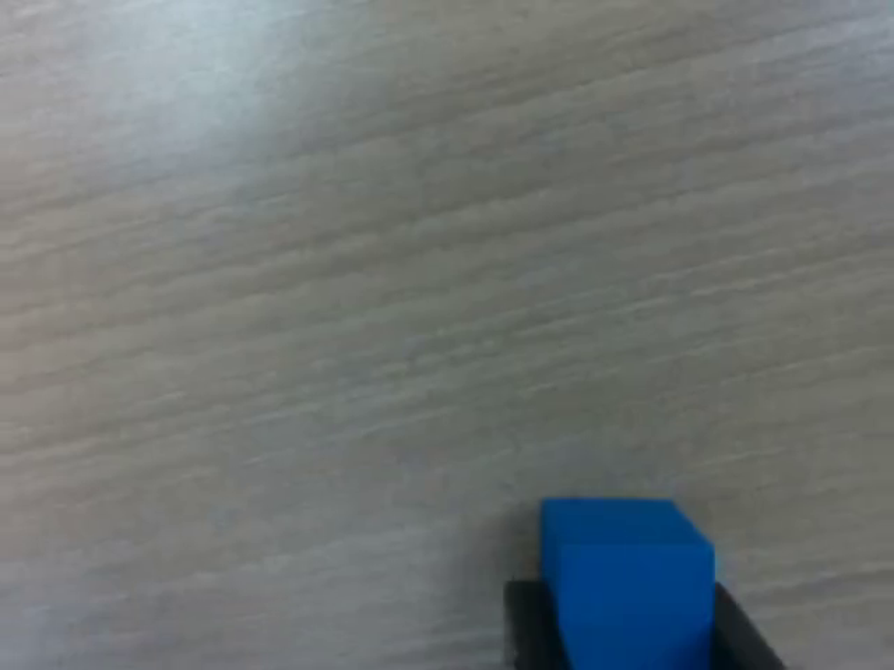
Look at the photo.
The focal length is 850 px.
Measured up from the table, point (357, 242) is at 0 mm.
